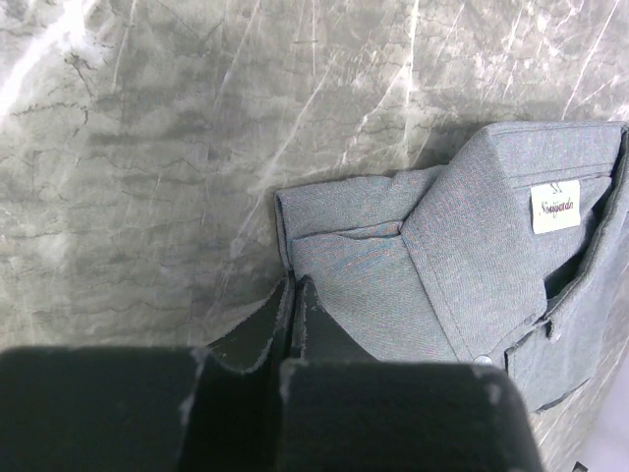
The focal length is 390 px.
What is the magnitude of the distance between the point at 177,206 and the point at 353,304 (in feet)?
0.268

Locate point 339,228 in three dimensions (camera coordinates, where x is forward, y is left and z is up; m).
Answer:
(0.152, -0.010, 0.004)

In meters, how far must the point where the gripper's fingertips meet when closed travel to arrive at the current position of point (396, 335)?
0.056

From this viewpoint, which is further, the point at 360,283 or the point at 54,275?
the point at 360,283

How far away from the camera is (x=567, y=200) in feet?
0.661

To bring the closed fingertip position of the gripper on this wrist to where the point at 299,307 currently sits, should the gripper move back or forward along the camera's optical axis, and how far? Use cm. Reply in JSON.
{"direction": "back", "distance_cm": 3.8}

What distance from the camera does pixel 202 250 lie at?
0.423 ft

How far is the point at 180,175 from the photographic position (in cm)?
11.7

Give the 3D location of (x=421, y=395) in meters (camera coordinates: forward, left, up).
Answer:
(0.031, -0.009, -0.013)

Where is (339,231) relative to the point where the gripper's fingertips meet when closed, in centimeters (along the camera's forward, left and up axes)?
(0.3, -1.6, 2.0)

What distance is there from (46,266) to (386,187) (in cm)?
11.9

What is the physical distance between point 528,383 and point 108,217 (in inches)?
10.51

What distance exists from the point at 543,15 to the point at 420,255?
0.437 ft

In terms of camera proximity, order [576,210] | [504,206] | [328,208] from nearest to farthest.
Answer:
1. [328,208]
2. [504,206]
3. [576,210]

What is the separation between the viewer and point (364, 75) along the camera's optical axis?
0.140 metres

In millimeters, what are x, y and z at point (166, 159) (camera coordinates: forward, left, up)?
(113, 43, 23)

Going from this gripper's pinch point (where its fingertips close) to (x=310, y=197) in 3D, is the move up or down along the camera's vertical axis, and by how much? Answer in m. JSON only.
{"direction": "up", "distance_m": 0.033}

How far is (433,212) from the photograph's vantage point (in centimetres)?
16.2

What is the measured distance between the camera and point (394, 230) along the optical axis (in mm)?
162

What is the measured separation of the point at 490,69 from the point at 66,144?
0.571 feet

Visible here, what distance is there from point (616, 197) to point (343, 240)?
17.9cm

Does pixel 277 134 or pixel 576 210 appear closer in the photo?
pixel 277 134

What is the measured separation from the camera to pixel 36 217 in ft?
0.328

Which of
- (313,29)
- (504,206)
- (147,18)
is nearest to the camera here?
(147,18)

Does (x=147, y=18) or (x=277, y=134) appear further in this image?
(x=277, y=134)

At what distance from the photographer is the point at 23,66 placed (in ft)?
0.291

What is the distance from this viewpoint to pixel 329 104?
0.447 ft
